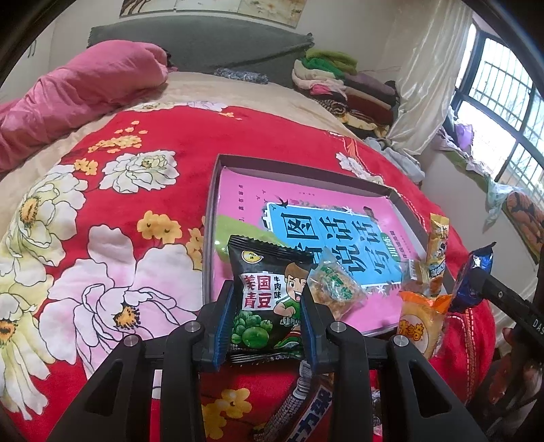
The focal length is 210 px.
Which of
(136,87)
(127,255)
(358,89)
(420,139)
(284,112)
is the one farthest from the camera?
(358,89)

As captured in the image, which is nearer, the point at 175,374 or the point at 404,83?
the point at 175,374

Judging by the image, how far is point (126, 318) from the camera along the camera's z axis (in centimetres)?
11.8

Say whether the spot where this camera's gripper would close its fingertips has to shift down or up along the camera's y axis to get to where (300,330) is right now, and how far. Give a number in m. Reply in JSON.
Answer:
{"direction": "down", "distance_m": 0.018}

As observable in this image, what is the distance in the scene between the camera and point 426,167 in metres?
1.384

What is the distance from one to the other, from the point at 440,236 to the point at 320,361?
0.240 m

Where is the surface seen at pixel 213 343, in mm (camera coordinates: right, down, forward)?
(-21, 42, 70)

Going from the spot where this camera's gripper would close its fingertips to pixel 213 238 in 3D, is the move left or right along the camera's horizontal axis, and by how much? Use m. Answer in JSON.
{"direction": "left", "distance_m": 0.042}

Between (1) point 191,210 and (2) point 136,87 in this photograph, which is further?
(2) point 136,87

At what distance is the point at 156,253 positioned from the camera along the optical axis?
16.2cm

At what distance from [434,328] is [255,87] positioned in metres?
1.365

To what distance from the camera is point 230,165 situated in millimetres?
261

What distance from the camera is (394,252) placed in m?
0.248

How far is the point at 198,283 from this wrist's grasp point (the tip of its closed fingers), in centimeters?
6.2

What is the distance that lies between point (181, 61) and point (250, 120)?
161.2cm

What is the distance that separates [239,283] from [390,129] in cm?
192.8

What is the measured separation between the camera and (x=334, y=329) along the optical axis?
0.075m

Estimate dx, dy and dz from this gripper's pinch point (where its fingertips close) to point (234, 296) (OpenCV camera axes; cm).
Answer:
(-1.7, -0.2, -2.7)

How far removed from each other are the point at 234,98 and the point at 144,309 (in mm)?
793

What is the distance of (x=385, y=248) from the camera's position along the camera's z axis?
248 millimetres

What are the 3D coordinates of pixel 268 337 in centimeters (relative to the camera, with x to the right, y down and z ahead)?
(0.0, 5.4, 9.9)

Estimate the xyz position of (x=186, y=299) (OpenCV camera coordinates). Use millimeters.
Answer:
(-62, 51, 147)

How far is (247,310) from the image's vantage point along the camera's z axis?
3.88 inches

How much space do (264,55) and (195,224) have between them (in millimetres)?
1971

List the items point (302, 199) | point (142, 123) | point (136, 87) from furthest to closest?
point (136, 87) → point (142, 123) → point (302, 199)

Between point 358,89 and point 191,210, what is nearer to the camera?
point 191,210

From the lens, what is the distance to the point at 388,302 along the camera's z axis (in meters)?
0.187
